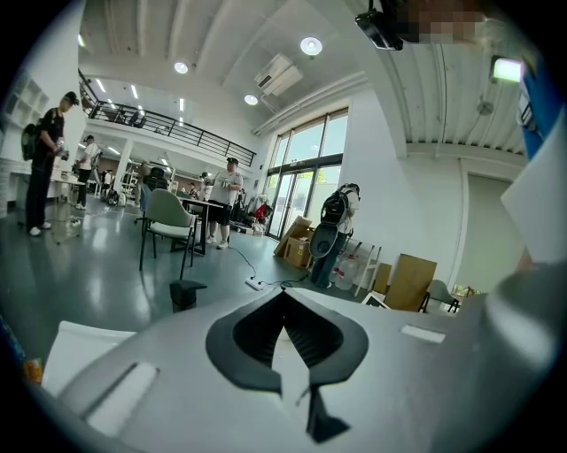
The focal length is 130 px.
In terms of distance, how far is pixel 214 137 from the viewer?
188.88 inches

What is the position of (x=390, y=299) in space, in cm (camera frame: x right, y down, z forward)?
(167.0, 119.3, 155.5)

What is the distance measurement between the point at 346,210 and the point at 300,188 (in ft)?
8.386

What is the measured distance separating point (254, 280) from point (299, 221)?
1445 millimetres

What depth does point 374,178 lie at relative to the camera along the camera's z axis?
2165 millimetres

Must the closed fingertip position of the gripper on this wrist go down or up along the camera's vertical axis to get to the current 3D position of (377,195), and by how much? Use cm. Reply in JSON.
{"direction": "up", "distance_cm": 53.6}

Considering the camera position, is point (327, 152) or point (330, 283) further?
point (327, 152)

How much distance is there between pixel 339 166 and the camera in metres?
3.146

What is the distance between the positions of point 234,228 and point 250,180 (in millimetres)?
2607

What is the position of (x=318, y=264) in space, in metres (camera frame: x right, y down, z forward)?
(0.517, 0.591, 1.808)

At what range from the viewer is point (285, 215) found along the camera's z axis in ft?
14.086

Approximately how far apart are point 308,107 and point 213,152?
403.1 cm

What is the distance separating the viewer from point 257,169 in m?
5.642

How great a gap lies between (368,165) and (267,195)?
342.0 cm

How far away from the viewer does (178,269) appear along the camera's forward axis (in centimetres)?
119.4

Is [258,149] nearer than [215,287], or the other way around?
[215,287]

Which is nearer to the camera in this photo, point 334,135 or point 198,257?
point 198,257

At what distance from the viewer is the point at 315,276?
5.939 feet

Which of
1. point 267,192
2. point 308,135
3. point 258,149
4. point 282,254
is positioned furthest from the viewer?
point 258,149

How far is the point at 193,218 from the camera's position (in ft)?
3.584

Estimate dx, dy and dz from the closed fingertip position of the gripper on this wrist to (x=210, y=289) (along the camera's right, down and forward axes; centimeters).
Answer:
(-67.2, 57.4, 96.7)

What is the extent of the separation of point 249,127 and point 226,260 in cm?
634.7

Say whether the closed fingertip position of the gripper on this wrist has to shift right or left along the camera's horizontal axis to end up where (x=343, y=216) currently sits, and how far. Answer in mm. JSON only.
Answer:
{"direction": "right", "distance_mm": 803}

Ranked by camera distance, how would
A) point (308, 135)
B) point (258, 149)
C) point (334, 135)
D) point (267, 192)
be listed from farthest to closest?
1. point (258, 149)
2. point (267, 192)
3. point (308, 135)
4. point (334, 135)

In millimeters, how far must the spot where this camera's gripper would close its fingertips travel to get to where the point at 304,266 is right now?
2421

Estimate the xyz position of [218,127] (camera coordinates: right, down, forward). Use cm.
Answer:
(-275.5, -411.9, 475.2)

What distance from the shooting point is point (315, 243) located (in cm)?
182.6
